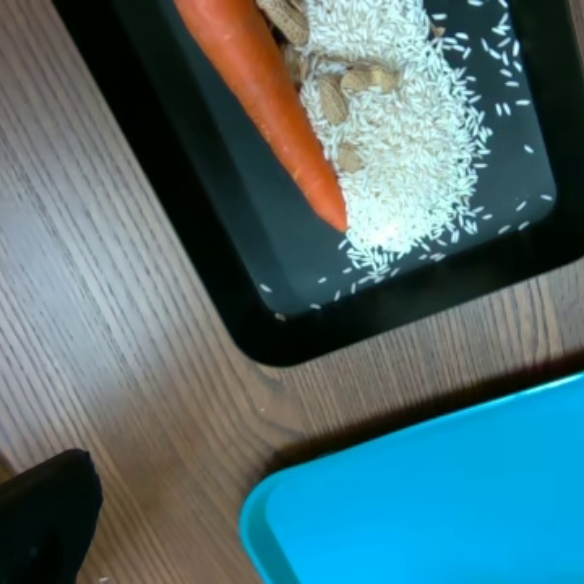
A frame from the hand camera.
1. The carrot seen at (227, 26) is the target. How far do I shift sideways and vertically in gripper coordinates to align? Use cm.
Go 5.0 cm left and 7.6 cm up.
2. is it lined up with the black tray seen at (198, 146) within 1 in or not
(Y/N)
N
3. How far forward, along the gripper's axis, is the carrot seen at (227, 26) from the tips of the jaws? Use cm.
Looks like 17.1 cm.
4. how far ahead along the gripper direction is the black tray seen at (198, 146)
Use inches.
The black tray seen at (198, 146): 7.6 in.
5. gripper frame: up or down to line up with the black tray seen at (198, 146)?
Move up.
